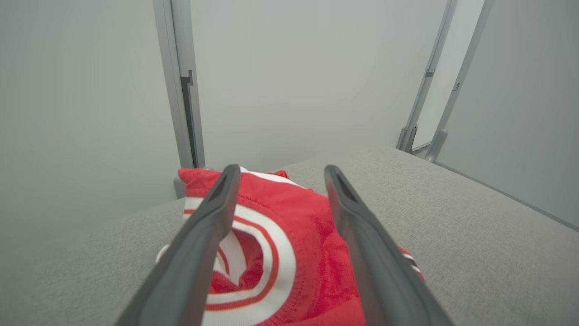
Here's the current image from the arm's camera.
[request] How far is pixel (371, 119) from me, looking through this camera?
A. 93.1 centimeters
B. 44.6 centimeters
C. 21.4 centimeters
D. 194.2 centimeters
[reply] A.
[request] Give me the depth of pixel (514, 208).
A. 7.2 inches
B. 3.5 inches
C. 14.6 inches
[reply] C.
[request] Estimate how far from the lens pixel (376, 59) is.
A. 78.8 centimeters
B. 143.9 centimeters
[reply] A.
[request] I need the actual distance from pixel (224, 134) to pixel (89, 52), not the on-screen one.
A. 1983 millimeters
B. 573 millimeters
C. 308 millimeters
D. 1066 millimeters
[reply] C.
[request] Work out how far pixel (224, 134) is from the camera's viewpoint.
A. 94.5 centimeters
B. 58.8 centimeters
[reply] B.
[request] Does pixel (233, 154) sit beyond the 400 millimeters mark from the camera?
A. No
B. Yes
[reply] B.
